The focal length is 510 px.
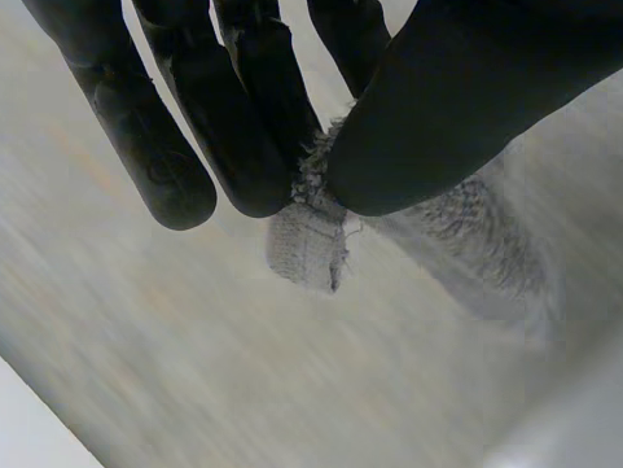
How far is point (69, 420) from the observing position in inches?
22.85

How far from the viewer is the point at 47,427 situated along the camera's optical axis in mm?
553

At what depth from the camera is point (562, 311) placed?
1.901 feet

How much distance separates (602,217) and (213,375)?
48.5 centimetres

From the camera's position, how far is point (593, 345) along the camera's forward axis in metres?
0.58

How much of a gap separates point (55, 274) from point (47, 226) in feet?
0.19

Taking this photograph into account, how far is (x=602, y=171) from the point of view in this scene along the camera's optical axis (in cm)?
58.4

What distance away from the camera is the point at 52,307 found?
1.933 ft

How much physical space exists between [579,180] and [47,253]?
62.5cm

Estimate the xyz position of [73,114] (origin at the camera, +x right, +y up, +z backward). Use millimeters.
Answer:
(-282, 141, -598)

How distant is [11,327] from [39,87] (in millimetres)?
283

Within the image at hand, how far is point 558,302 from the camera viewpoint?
58.0 cm

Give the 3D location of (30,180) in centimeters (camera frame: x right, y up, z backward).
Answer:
(-33.0, 6.3, -59.6)

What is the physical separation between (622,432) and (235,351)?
39.1 centimetres

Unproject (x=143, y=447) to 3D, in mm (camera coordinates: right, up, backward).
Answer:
(-190, -241, -580)

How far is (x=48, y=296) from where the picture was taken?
59.0 cm

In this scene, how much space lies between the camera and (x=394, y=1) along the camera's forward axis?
0.59 meters

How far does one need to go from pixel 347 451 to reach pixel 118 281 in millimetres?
325
